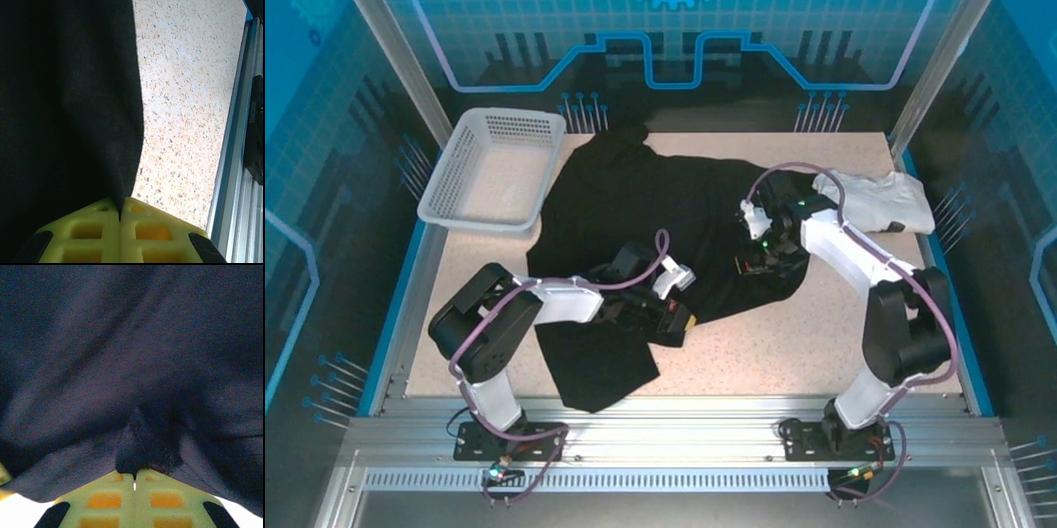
closer to camera (the surface at 149,85 vs the black hem at 122,191) - the black hem at 122,191
distance camera to the metal rail at 240,164 - 285 millimeters
deeper object, the surface at 10,53 vs the surface at 179,106 - the surface at 179,106
